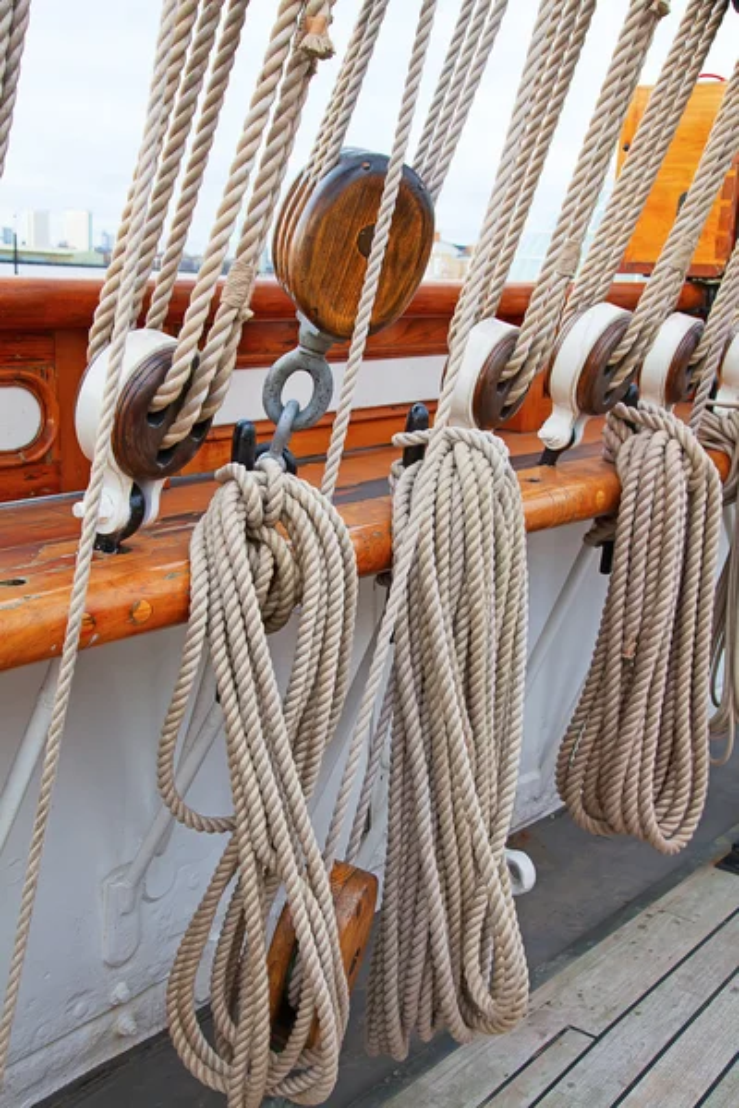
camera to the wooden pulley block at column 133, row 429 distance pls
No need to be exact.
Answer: 199cm.
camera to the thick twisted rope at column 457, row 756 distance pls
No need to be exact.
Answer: 224cm.
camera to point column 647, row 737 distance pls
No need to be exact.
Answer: 277cm.
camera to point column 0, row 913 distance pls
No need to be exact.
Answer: 237cm.
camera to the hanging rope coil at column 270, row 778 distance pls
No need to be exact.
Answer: 203cm.
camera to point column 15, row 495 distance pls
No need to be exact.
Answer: 245cm.
